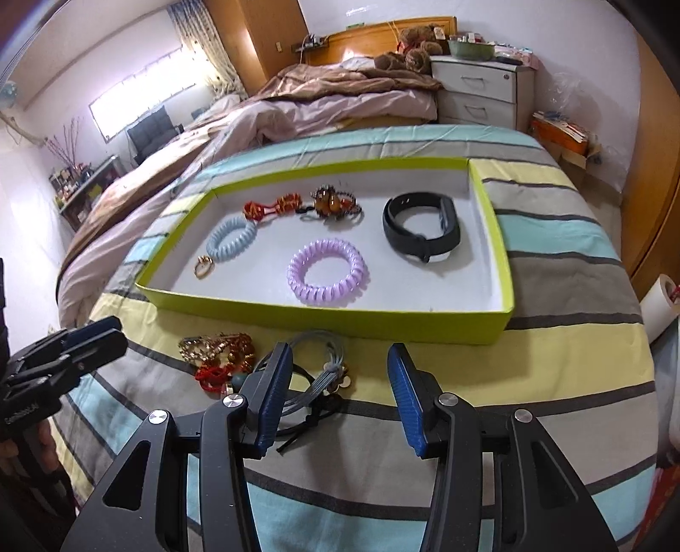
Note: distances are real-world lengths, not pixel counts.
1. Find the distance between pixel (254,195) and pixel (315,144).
That's roughly 14.8 cm.
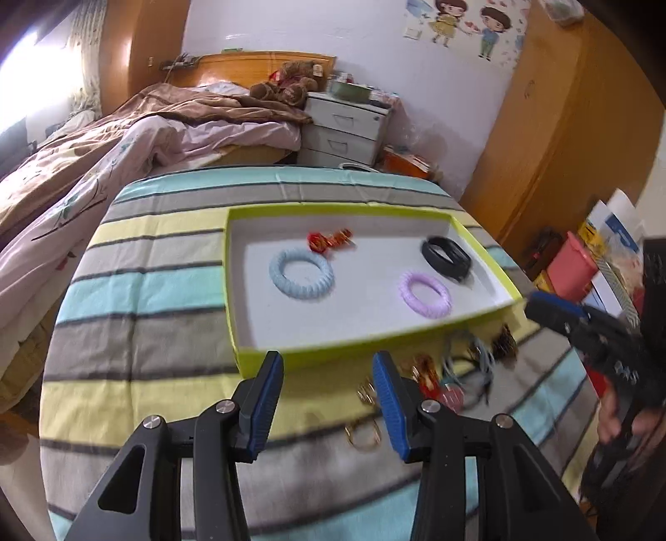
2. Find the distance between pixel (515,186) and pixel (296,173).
That's roughly 92.4 cm.
